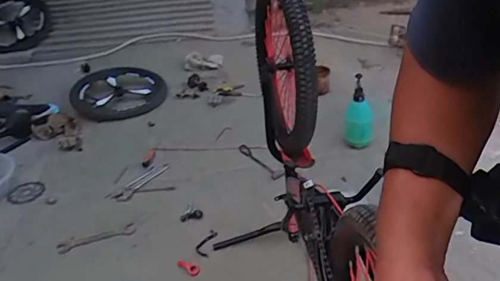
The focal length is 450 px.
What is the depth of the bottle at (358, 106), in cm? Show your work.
Edge pixels: (358, 73), (358, 149)
Real size parallel to the image plane ~ 31.8 cm
Size in pixels = 149 - 73 = 76 px
Distance = focal length * real size / size in pixels = 450 * 31.8 / 76 = 188.3 cm
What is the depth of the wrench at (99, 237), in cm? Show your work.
Edge pixels: (56, 248), (135, 226)
Real size parallel to the image plane ~ 30.6 cm
Size in pixels = sqrt((135 - 56)**2 + (248 - 226)**2) = 82 px
Distance = focal length * real size / size in pixels = 450 * 30.6 / 82 = 167.9 cm
